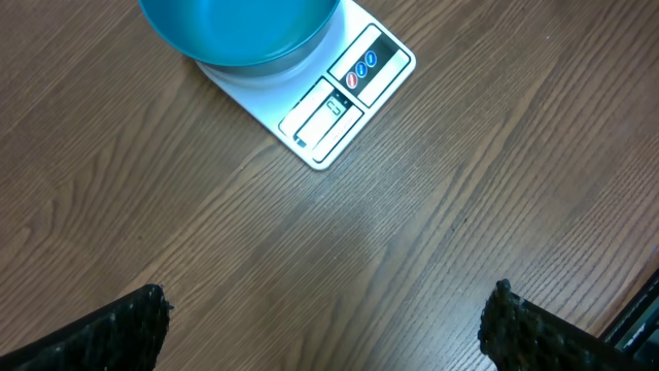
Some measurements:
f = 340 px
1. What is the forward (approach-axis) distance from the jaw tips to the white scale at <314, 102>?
Around 25.6 centimetres.
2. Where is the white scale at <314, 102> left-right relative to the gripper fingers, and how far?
1.5 centimetres to the left.
